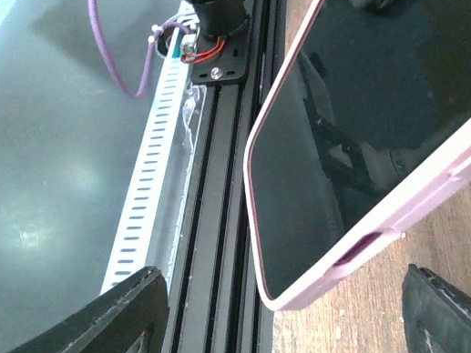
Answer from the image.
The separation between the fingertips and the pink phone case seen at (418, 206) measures 44 mm.
